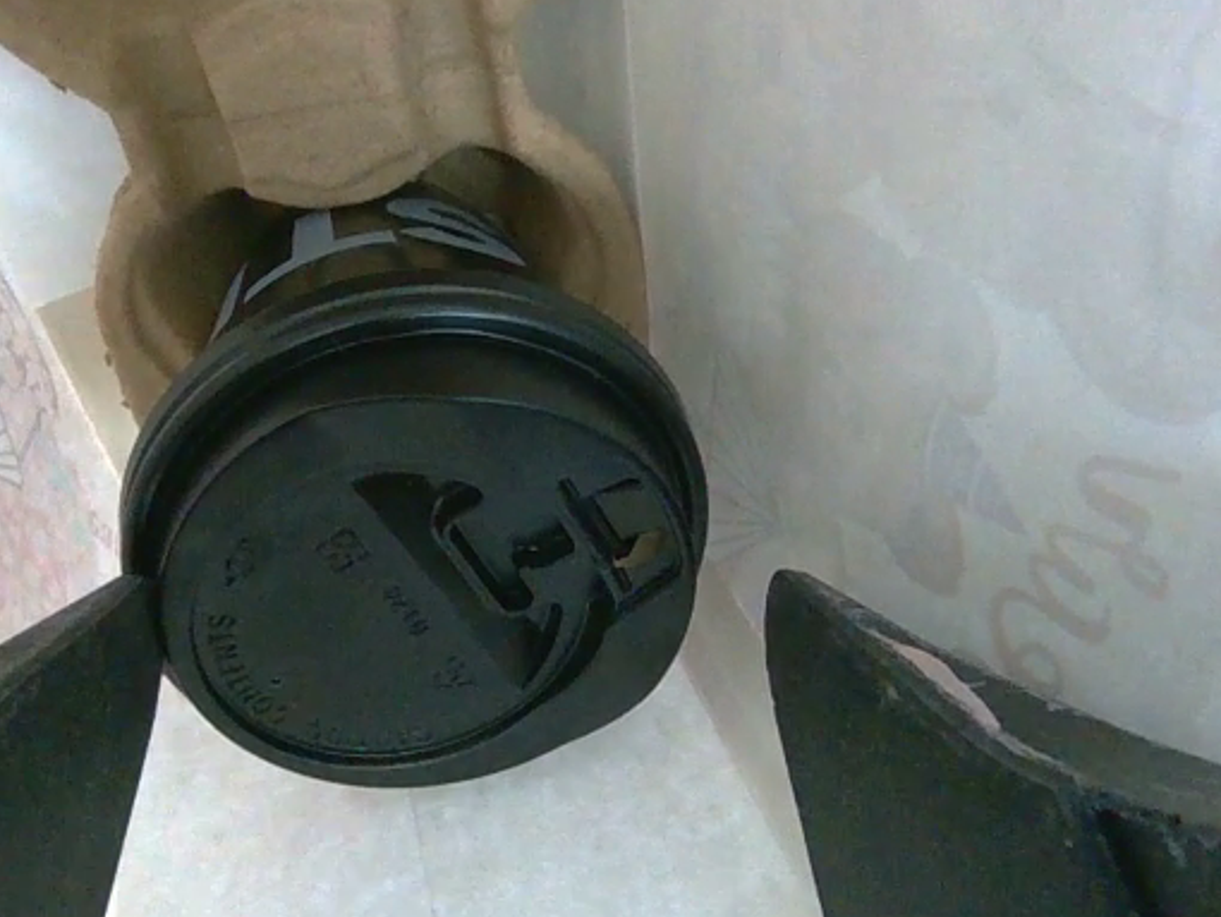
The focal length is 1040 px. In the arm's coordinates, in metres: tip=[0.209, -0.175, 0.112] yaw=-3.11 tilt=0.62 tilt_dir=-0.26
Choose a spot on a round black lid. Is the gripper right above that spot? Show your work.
Round black lid: at (412, 520)
Going straight down, the gripper lands at: (462, 592)
Gap right in the picture ≈ -0.004 m
Gap up in the picture ≈ 0.017 m
Picture right, in the arm's axes = (cos(yaw), sin(yaw)) = (cos(-3.11), sin(-3.11)) = (-1.000, -0.032)
Picture up, in the arm's axes = (-sin(yaw), cos(yaw)) = (0.032, -1.000)
Move = gap right × picture right + gap up × picture up = -0.004 × (-1.000, -0.032) + 0.017 × (0.032, -1.000) = (0.005, -0.017) m
Goal = tip + move = (0.209, -0.175) + (0.005, -0.017) = (0.214, -0.192) m
Length of the move = √(0.005² + (-0.017)²) = 0.018 m
Lined up (within 0.02 m)? 0.018 < 0.02, so yes
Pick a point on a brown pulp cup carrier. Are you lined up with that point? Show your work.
Brown pulp cup carrier: at (278, 22)
Going straight down, the gripper lands at: (462, 592)
Gap right in the picture ≈ -0.068 m
Gap up in the picture ≈ 0.055 m
Picture right, in the arm's axes = (cos(yaw), sin(yaw)) = (cos(-3.11), sin(-3.11)) = (-1.000, -0.032)
Picture up, in the arm's axes = (-sin(yaw), cos(yaw)) = (0.032, -1.000)
Move = gap right × picture right + gap up × picture up = -0.068 × (-1.000, -0.032) + 0.055 × (0.032, -1.000) = (0.070, -0.053) m
Goal = tip + move = (0.209, -0.175) + (0.070, -0.053) = (0.279, -0.228) m
Length of the move = √(0.070² + (-0.053)²) = 0.088 m
Lined up (within 0.02 m)? 0.088 ≥ 0.02, so no
